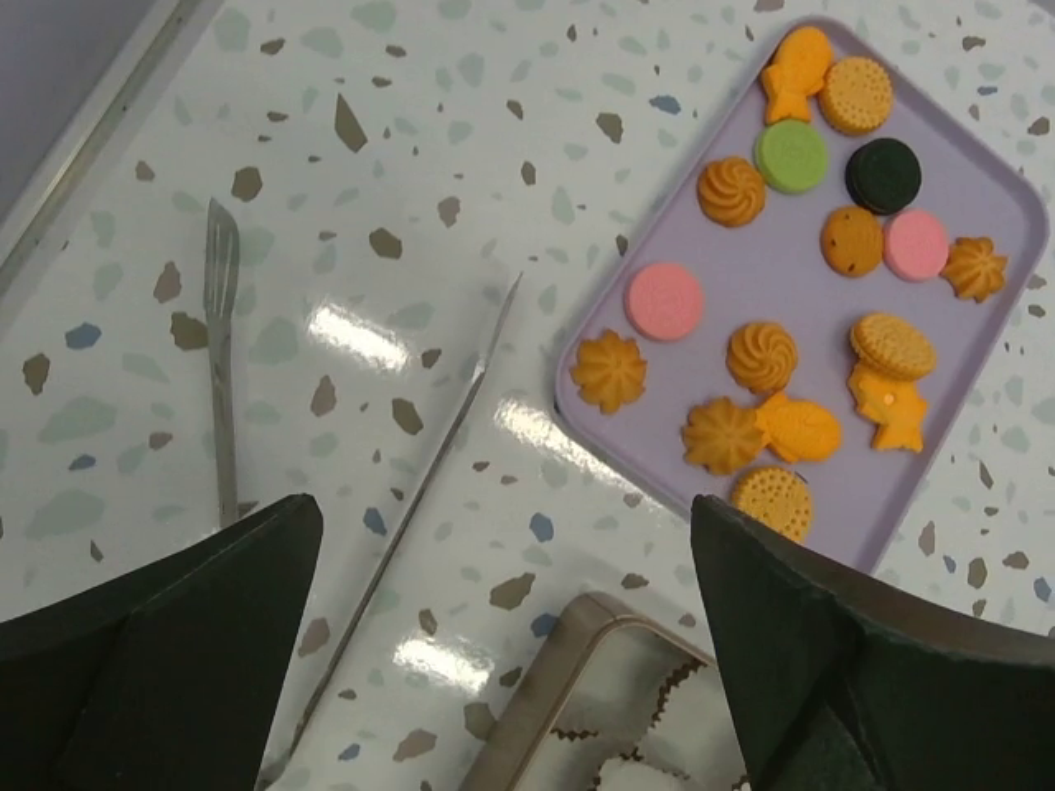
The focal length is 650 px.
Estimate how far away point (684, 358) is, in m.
0.362
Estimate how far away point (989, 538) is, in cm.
39.6
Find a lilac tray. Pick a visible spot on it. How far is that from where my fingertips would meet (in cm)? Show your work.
Where the fingertips would meet: at (502, 506), depth ≈ 14.8 cm
Lilac tray: at (764, 271), depth ≈ 37.7 cm
Forward = object depth − fingertip depth = 37.7 − 14.8 = 22.9 cm
Right of the fingertips ≈ 14.1 cm
Down from the fingertips ≈ -10.1 cm
Distance = √(forward² + right² + down²) = √(22.9² + 14.1² + (-10.1)²) = 28.7 cm
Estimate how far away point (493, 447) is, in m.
0.340
